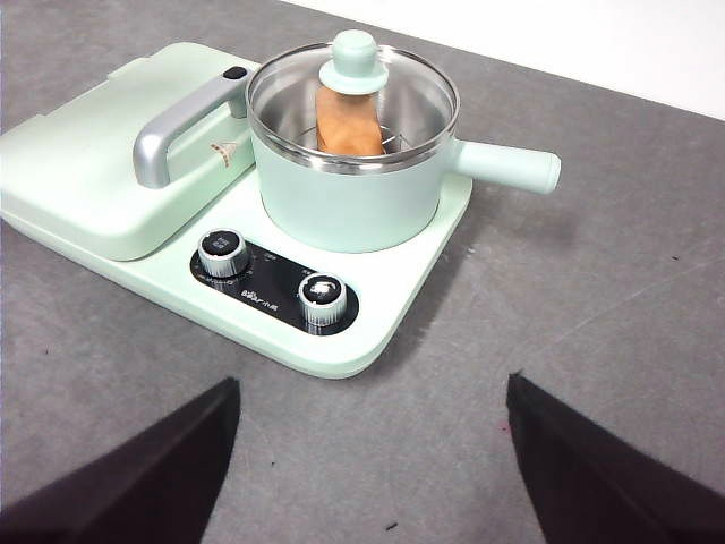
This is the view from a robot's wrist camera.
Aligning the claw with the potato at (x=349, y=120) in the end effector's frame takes 1.7 centimetres left and 3.9 centimetres up.
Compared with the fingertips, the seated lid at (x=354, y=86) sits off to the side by 1.3 centimetres left.
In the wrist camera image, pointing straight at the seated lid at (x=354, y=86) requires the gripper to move up.
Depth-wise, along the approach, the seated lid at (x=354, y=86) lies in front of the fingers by 27.4 centimetres.
